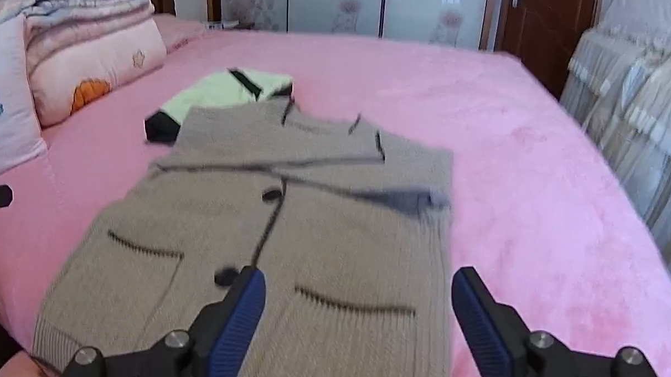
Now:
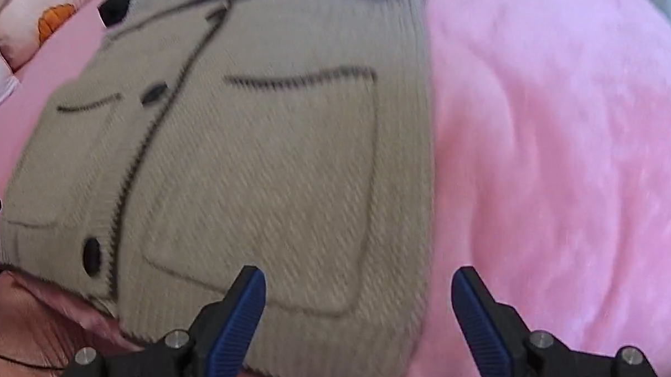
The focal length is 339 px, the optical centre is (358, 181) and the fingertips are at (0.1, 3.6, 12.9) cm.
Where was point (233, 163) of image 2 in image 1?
[313, 370]
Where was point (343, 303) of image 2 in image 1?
out of view
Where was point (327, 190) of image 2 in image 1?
out of view
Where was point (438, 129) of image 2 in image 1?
[454, 359]
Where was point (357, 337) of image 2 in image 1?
out of view
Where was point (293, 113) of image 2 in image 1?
[356, 337]
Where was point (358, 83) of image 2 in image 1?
[403, 319]
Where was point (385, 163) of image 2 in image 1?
out of view
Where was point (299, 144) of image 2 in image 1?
[363, 364]
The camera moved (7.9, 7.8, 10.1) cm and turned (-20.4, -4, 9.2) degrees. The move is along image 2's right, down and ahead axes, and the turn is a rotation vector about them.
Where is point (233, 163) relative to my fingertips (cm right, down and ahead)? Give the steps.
Match in image 1: (313, 370)
Lens distortion: large, but it has little effect on this depth
Corrected for the turn = (313, 370) rotated by (20.4, 4, -9.2) degrees = (359, 235)
Parallax in x = 359 − 233 = 126 px
Pixels from centre = 359 − 358 = 1 px
Depth = (focal length × move right − pixels from centre × move ahead) ÷ parallax = (339 × 7.9 − 1 × 10.1) ÷ 126 = (2678.1 − 10.1) ÷ 126 = 2668 ÷ 126 = 21.2 cm
Right of the camera ≈ -8.2 cm
Down from the camera ≈ -1.2 cm
From the fingertips = (right, down, depth) − fingertips = (-8.2, -1.2, 21.2) − (0.1, 3.6, 12.9) = (-8.3, -4.8, 8.3) cm
If I closed now, would that point be between the fingertips? no
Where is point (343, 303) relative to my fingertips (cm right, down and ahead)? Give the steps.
Match in image 1: out of view, so can't triangulate
Estimated depth ≈ 15.9 cm
Right of the camera ≈ -0.7 cm
Down from the camera ≈ 6.0 cm
From the fingertips = (right, down, depth) − fingertips = (-0.7, 6.0, 15.9) − (0.1, 3.6, 12.9) = (-0.8, 2.4, 3.0) cm
If I closed now, would that point be between the fingertips? no
